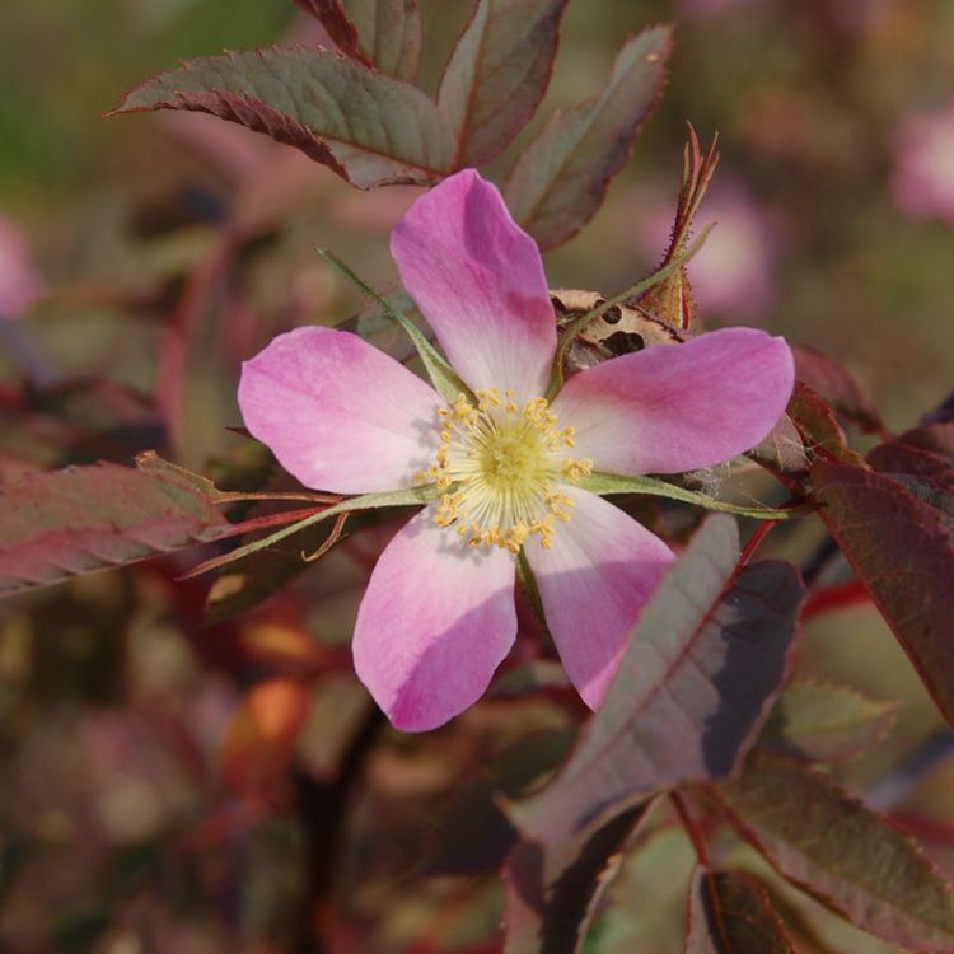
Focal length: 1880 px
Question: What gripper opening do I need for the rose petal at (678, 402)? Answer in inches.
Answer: 0.3 inches.

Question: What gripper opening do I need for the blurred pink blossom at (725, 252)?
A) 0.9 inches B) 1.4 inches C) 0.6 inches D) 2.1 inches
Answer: B

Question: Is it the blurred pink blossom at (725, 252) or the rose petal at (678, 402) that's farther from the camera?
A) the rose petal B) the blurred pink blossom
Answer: B

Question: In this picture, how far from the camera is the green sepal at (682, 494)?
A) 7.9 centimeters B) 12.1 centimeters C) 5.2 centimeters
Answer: B

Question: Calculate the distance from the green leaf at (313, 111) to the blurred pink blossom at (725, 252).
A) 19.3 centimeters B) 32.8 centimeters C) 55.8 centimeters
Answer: B

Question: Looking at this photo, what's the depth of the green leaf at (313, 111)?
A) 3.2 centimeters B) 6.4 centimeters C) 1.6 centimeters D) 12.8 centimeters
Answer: D

